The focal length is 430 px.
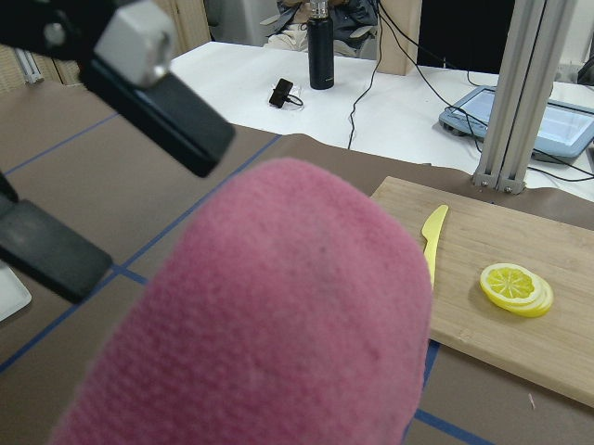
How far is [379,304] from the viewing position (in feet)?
0.419

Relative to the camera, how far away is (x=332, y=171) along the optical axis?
70.7 centimetres

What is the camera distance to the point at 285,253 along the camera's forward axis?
11.8 centimetres

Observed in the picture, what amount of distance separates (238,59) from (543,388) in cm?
143.8

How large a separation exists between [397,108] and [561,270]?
73.4cm

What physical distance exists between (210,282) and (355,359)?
0.045 metres

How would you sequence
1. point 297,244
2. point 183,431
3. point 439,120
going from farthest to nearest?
point 439,120 > point 297,244 > point 183,431

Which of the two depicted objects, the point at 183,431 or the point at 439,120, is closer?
the point at 183,431

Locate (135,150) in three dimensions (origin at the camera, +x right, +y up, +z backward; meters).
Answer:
(-0.311, 0.135, -0.819)

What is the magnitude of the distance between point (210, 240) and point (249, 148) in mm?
686

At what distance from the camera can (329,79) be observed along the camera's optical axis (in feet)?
4.135

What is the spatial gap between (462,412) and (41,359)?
17.20 inches

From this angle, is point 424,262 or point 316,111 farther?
point 316,111

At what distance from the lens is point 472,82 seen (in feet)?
3.985

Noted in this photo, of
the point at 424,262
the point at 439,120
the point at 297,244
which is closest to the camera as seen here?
the point at 297,244

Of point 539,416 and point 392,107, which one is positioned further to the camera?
point 392,107

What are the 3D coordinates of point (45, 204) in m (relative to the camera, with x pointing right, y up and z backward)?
(-0.415, 0.027, -0.702)

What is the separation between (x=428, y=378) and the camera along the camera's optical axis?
415mm

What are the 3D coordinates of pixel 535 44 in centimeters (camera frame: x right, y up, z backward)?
(27.9, 20.7, -50.1)

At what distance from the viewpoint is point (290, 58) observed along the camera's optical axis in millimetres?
1505

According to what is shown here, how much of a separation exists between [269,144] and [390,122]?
0.412 metres

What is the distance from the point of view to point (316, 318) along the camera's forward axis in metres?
0.115

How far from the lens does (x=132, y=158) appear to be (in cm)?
79.7
